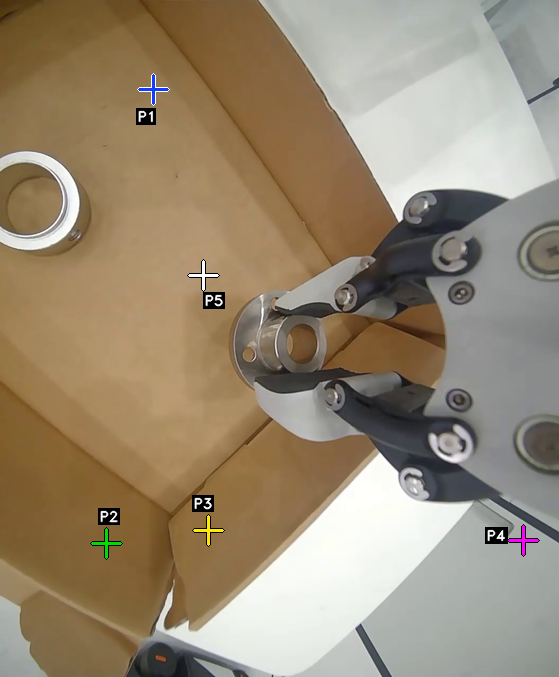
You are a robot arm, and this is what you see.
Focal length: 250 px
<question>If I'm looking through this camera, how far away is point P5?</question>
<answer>About 15.6 centimeters.</answer>
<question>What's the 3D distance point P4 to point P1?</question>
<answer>77.3 centimeters</answer>
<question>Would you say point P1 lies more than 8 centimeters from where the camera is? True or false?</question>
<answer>true</answer>
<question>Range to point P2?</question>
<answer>I'd estimate 13.0 centimeters.</answer>
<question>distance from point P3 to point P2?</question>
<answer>Around 5.5 centimeters.</answer>
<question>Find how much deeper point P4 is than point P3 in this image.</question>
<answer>Roughly 26.9 centimeters.</answer>
